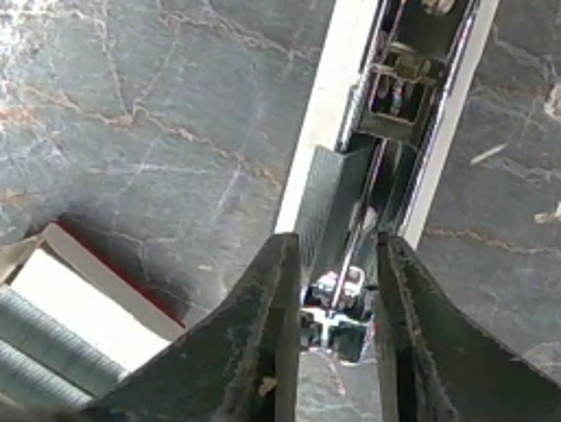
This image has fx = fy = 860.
- Can you tell if point (175,208) is more than 25 centimeters away from the camera?
[1] No [2] Yes
- 1
- How far away from the viewer does point (500,95) sit?
[1] 9 centimeters [2] 17 centimeters
- 2
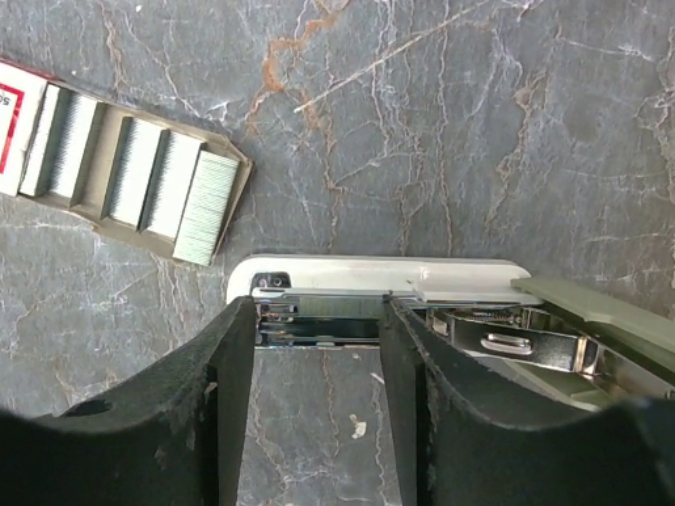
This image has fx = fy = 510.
- Can you tell if point (598,205) is more than 10 centimeters away from the camera?
[1] Yes [2] No
- 1
- How far away from the viewer does point (122,417) sit?
[1] 7 centimeters [2] 4 centimeters
- 1
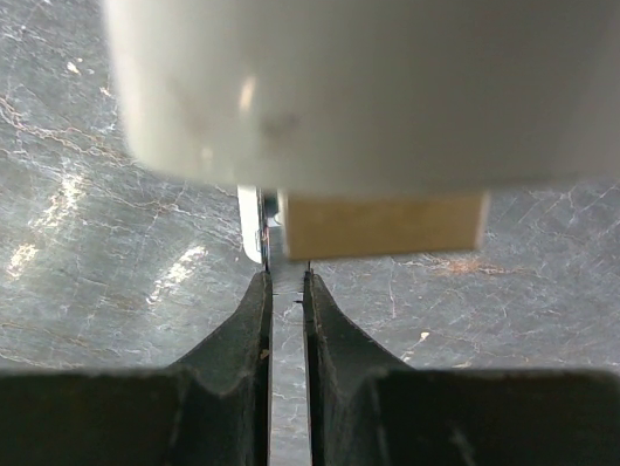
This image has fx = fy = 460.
- Can you tell if point (153,278) is more than 36 centimeters away from the camera?
[1] No [2] Yes
- 1
- How far away from the viewer does point (397,313) sit?
[1] 37 centimeters [2] 23 centimeters
- 2
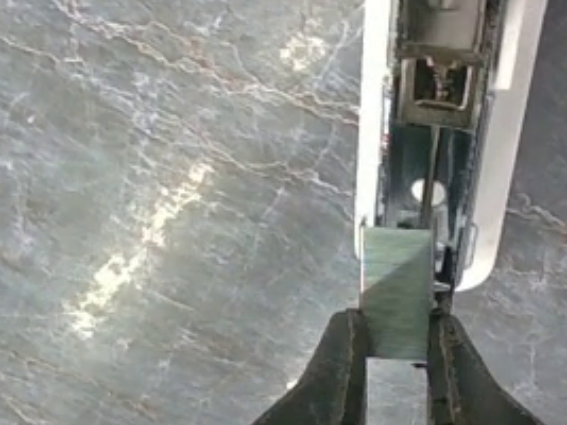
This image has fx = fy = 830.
- Can you tell if point (32,96) is more than 7 centimeters away from the camera?
[1] Yes [2] No
- 1
- How far away from the viewer does point (43,145) sit?
[1] 19 centimeters [2] 9 centimeters
- 1
